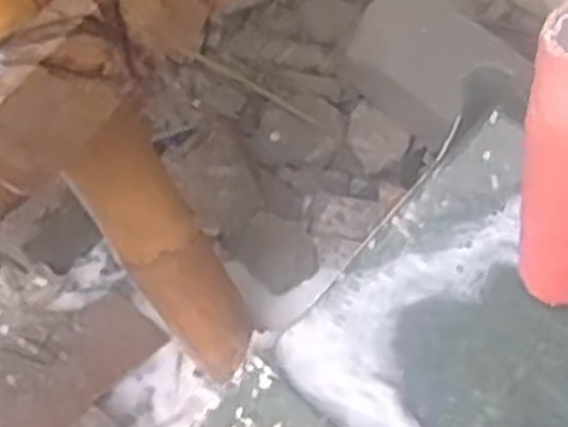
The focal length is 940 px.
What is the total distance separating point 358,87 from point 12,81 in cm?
39.8

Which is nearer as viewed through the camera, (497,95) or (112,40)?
(112,40)

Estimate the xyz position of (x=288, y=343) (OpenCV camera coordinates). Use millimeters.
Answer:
(6, 90, 671)

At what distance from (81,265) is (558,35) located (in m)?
0.515

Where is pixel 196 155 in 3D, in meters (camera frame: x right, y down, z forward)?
(-0.076, -0.053, 0.875)

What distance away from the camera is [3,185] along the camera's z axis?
0.521 m

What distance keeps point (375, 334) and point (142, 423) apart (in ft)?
0.697

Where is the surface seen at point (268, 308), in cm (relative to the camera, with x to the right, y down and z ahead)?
(-1.0, 7.8, 80.2)

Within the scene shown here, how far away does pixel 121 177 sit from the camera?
0.624 metres

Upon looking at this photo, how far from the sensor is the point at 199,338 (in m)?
0.721

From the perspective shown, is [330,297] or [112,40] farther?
[330,297]

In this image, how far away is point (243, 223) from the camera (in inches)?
33.03

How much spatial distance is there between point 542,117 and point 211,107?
1.570 feet

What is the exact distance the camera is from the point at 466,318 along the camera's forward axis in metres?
0.652

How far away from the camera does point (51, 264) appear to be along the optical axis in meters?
0.836

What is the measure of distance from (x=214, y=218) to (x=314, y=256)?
0.331 feet

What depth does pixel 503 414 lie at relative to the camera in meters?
0.615

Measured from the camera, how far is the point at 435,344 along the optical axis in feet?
2.129

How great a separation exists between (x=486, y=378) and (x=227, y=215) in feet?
1.004

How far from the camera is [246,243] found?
2.719 ft
